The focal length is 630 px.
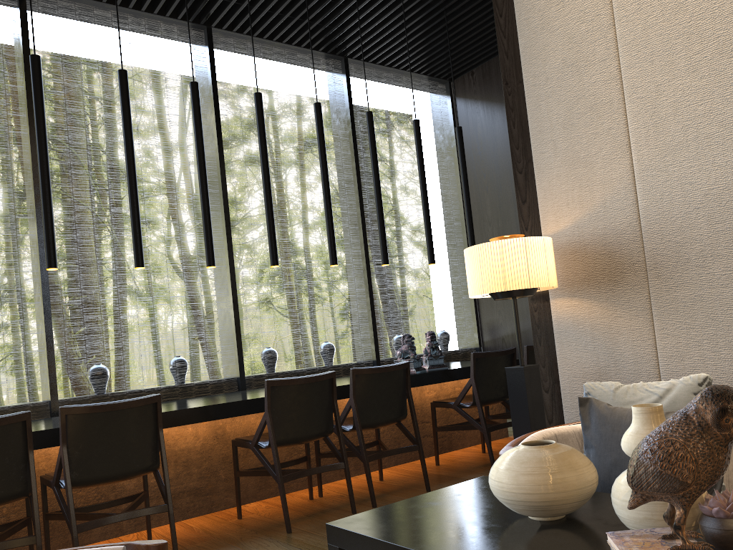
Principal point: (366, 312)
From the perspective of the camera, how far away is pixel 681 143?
2.38 m

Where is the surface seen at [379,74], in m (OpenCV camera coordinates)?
(0.14, -2.65, 7.04)

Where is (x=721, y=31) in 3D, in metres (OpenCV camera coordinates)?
(1.26, -1.00, 2.24)

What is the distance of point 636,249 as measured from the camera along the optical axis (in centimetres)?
255

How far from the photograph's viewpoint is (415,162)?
976 inches

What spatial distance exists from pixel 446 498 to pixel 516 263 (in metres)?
1.16

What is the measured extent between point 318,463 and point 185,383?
5.97ft

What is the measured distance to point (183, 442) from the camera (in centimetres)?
395

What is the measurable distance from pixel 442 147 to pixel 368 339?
99.5 inches

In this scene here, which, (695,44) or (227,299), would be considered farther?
(227,299)

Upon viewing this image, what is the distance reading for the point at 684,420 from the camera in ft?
3.38

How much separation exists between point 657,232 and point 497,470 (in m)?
1.49

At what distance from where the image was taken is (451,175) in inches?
292

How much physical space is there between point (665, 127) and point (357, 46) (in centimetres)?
456

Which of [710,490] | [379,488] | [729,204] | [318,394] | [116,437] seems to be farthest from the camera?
[379,488]

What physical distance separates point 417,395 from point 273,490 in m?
1.44

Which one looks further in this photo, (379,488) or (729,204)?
(379,488)

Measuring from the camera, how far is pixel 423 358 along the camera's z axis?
16.5 feet

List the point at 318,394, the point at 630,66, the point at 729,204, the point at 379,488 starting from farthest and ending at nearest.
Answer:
the point at 379,488, the point at 318,394, the point at 630,66, the point at 729,204

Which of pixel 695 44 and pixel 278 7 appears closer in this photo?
pixel 695 44

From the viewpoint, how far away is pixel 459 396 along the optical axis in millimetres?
4549

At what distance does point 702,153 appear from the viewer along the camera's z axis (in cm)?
232

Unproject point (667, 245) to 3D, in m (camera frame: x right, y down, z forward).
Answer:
(1.16, -0.26, 2.44)
